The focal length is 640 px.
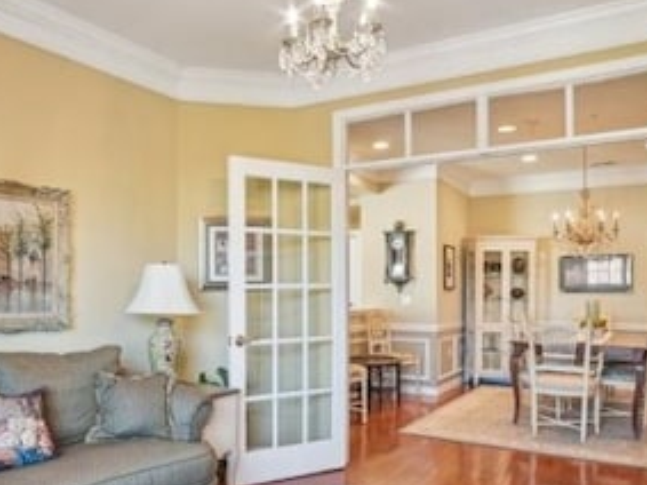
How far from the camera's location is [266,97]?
4643 mm

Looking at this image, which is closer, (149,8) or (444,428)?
(149,8)

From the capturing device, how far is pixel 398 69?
4.37 meters

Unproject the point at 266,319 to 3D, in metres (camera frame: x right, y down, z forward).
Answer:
(-0.39, 0.51, 4.16)

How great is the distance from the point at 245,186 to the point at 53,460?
7.05 ft

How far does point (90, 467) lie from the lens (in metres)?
2.40

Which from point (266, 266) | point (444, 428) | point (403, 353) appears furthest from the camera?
point (403, 353)

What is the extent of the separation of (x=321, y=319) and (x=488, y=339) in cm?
530

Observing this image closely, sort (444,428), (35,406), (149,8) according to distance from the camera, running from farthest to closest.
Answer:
1. (444,428)
2. (149,8)
3. (35,406)

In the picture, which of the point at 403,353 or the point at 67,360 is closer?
the point at 67,360

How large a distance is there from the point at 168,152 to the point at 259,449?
2.10 m

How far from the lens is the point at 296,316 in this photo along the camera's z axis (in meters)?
4.32

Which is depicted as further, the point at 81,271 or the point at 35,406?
the point at 81,271

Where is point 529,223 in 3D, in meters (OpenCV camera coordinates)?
(2.67, -0.21, 9.36)

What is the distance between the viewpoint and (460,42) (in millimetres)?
4188

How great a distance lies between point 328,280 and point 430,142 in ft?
3.71

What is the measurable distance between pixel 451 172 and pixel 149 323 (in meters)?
5.45

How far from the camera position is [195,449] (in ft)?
9.22

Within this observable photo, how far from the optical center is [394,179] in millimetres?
8277

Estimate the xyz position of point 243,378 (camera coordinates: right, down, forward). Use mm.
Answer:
(-509, 849, 3881)

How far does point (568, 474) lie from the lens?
454 centimetres

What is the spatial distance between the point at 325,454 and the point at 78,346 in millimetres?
1849

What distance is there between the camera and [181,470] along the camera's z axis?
2659 millimetres
